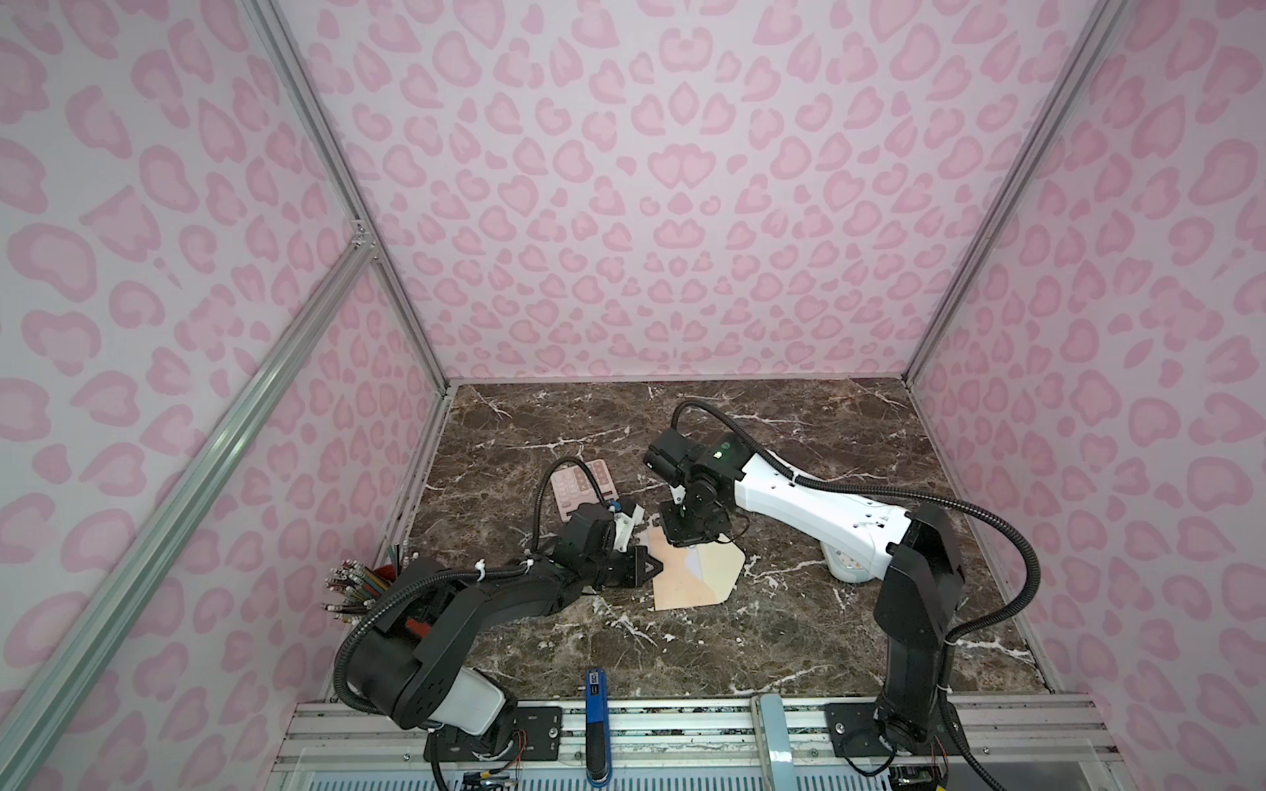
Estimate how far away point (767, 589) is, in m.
0.893
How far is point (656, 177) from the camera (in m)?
0.910
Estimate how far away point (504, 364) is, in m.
1.240
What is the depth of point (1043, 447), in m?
0.871
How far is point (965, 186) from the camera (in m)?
0.910
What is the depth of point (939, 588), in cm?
49.5
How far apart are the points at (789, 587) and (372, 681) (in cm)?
67.9
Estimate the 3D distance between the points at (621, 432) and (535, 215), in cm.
48.5
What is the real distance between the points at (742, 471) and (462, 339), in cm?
86.1
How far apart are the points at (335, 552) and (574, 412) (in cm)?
54.3
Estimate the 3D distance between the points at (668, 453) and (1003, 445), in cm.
73.6
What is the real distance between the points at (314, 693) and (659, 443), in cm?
72.6
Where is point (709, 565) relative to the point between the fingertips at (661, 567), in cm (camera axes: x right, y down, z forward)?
9.0, 0.8, 3.9
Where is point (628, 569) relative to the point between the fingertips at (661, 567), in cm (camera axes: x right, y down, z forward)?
-5.6, -2.2, -8.4
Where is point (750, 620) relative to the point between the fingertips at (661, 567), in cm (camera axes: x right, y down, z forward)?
15.3, 8.6, -2.2
